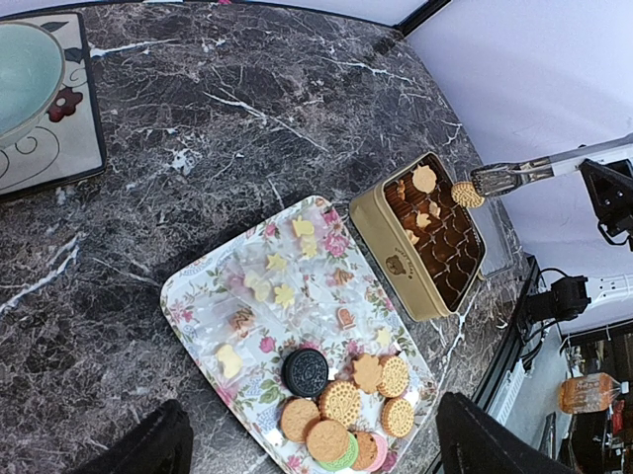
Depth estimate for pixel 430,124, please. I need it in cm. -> about 63.3 cm
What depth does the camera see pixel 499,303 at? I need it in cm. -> about 58.1 cm
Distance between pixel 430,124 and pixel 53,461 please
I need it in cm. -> about 75.2 cm
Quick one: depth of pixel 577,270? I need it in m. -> about 0.699 m
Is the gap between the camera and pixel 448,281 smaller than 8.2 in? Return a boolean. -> false
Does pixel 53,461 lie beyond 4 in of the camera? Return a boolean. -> true
